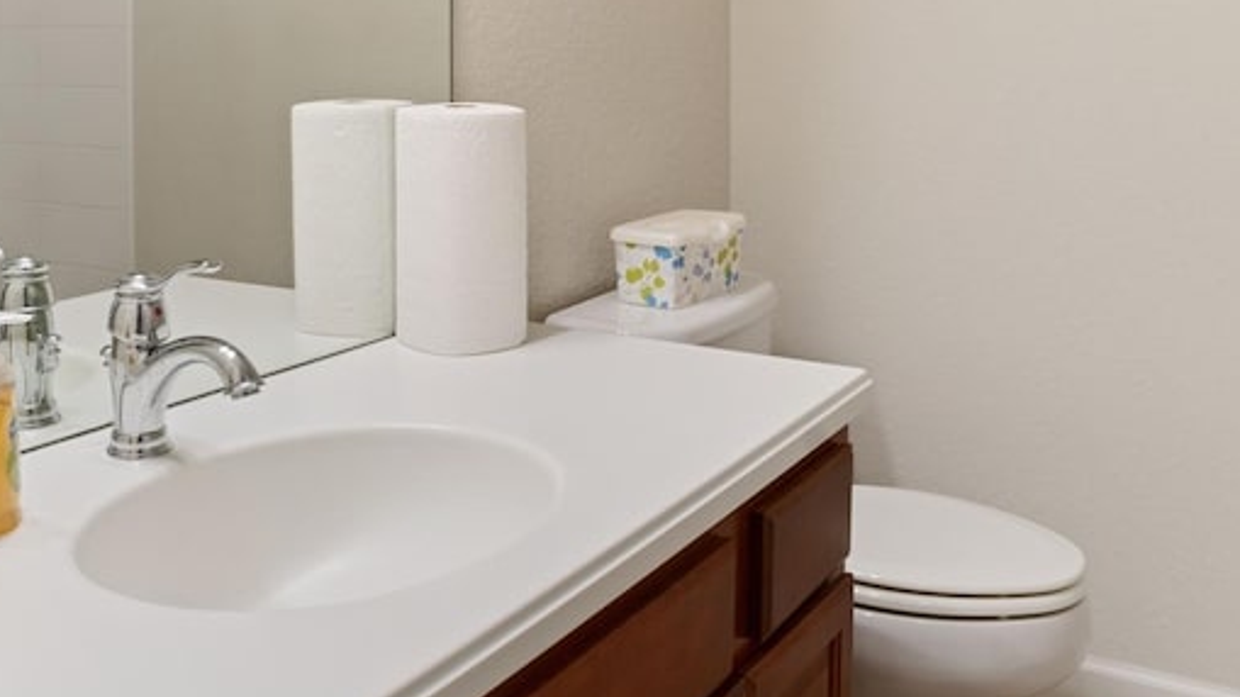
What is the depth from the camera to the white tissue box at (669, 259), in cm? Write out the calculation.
Edge pixels: (613, 259), (742, 259)
True span across the line of sight ≈ 17.8 cm
Span in pixels = 742 - 613 = 129 px
Focal length ≈ 1280 px
Depth = focal length × true span / span in pixels = 1280 × 17.8 / 129 = 176.6 cm
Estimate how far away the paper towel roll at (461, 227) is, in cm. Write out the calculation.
Edge pixels: (461, 102), (461, 355)
True span across the line of sight ≈ 27.9 cm
Span in pixels = 355 - 102 = 253 px
Depth = focal length × true span / span in pixels = 1280 × 27.9 / 253 = 141.2 cm
